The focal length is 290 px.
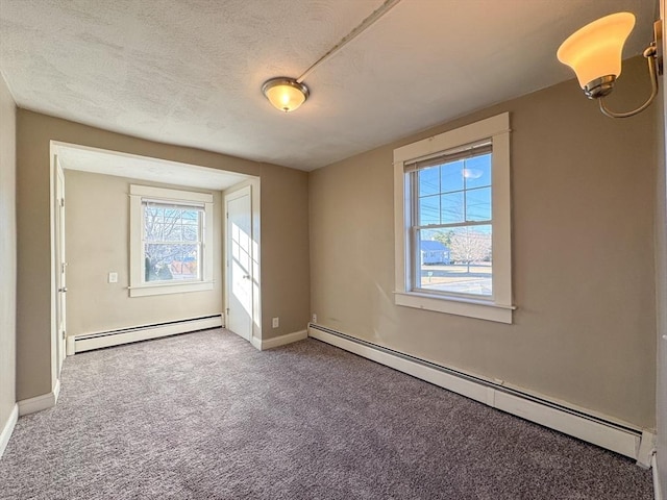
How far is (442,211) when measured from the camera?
2766 millimetres

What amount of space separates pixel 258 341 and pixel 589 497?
3203 mm

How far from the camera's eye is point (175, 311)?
4.37m

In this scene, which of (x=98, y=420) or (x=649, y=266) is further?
(x=98, y=420)

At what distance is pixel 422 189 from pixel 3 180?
3.27 m

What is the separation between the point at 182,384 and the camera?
108 inches

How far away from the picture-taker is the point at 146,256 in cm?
416

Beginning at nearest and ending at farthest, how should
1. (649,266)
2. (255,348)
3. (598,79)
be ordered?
1. (598,79)
2. (649,266)
3. (255,348)

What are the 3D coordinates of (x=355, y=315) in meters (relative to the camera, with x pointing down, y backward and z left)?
(0.80, -3.56, -0.28)

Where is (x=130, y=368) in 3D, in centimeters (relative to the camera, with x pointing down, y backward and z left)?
(128, -313, 220)

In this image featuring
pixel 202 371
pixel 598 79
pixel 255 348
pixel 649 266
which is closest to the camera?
pixel 598 79

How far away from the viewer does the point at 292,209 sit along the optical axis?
4.06 m

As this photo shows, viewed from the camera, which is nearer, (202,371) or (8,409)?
(8,409)

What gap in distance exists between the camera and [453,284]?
269 centimetres

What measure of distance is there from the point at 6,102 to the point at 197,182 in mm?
2317

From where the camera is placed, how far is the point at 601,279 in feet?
6.07

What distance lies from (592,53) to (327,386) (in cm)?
276

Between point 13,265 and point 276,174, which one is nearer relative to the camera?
point 13,265

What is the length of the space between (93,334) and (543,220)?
5030 mm

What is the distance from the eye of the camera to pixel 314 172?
4152mm

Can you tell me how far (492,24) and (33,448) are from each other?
3.70m

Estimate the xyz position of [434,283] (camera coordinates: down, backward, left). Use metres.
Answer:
(0.34, -2.86, -1.00)

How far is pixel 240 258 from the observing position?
4262 millimetres
